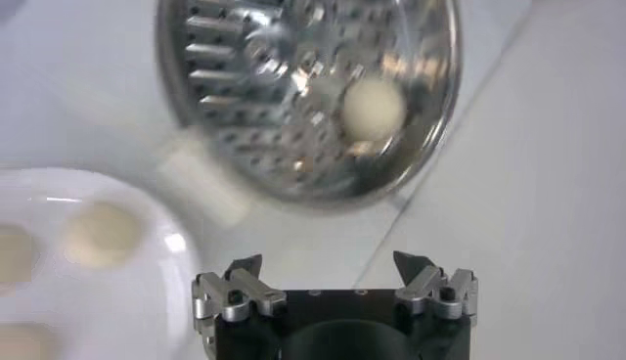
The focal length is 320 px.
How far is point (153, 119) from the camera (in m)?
0.416
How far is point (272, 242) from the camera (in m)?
0.511
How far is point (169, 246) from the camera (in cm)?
42.9
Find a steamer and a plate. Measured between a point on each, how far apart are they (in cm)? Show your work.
Steamer: pixel (245, 108), depth ≈ 31.9 cm
Plate: pixel (147, 283), depth ≈ 42.9 cm
Difference in the image plane ≈ 25.9 cm
Depth difference = 42.9 - 31.9 = 11.0 cm
Total distance = √(difference in the image plane² + depth difference²) = √(25.9² + 11.0²) = 28.1 cm
